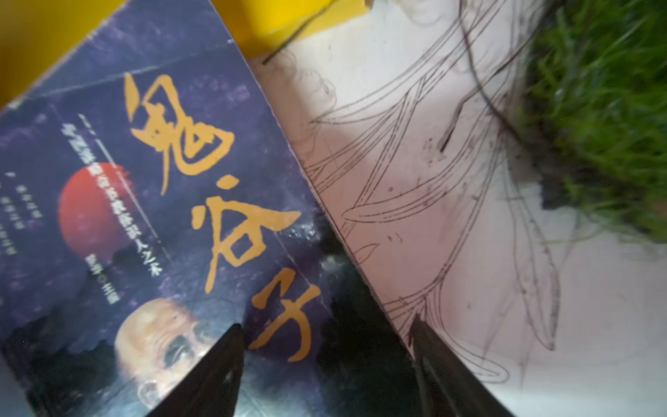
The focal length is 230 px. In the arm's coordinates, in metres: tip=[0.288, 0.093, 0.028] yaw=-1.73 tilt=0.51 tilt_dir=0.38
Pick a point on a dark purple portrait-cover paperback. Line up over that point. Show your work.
Dark purple portrait-cover paperback: pixel (144, 224)
Going straight down, the gripper lands at: (329, 338)
Error right in the image: about -0.076 m
Error up in the image: about 0.043 m
Image right, in the arm's axes = (cos(yaw), sin(yaw)) = (cos(-1.73), sin(-1.73)) = (-0.159, -0.987)
Image up, in the arm's axes = (-sin(yaw), cos(yaw)) = (0.987, -0.159)
Move = error right * image right + error up * image up = -0.076 * (-0.159, -0.987) + 0.043 * (0.987, -0.159) = (0.055, 0.068) m
Target = tip + move = (0.288, 0.093) + (0.055, 0.068) = (0.343, 0.161) m
Distance to move = sqrt(0.055^2 + 0.068^2) = 0.087 m
Lined up to begin with (within 0.02 m)? 0.087 >= 0.02, so no
